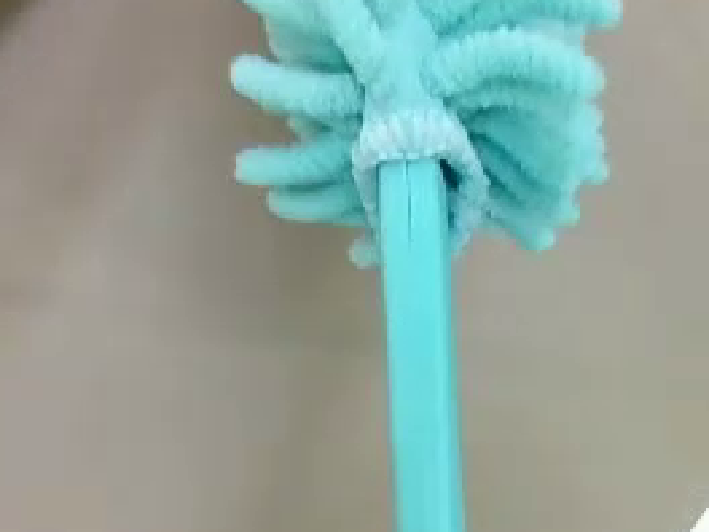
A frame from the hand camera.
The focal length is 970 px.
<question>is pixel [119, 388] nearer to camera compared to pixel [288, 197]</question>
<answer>No.</answer>
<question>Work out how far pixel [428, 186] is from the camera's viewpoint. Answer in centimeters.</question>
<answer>13.5 cm, roughly.</answer>
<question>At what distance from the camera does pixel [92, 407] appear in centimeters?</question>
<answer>42.7 cm or so.</answer>
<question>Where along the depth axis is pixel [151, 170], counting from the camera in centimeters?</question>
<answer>It's about 44.1 cm away.</answer>
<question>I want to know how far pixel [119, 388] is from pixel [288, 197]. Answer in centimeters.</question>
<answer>Looks like 29.4 cm.</answer>
